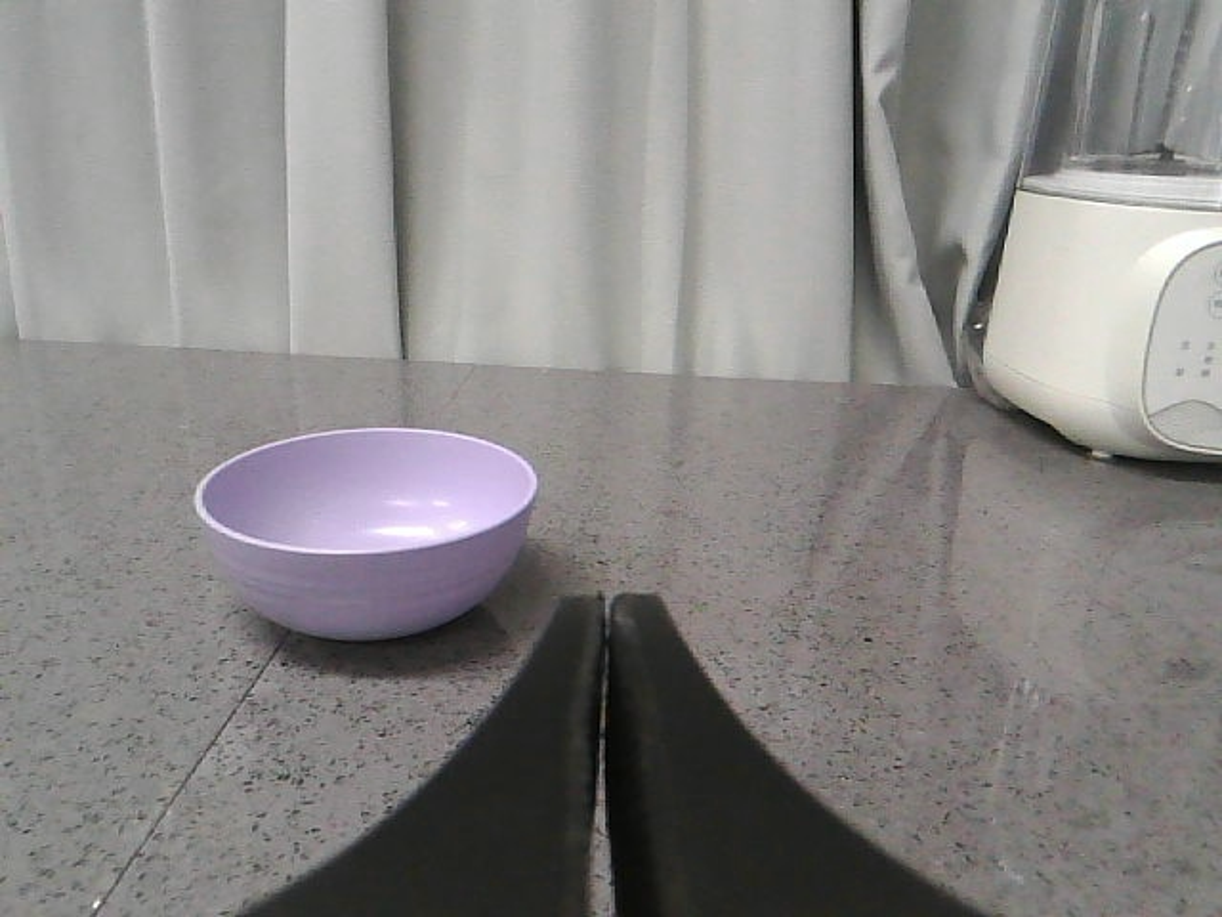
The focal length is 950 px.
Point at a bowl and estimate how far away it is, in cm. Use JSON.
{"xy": [365, 530], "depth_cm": 43.8}
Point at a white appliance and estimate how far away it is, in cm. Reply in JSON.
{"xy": [1117, 316], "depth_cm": 58.7}
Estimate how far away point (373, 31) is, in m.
0.720
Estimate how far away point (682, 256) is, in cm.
79.0
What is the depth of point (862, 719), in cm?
34.9
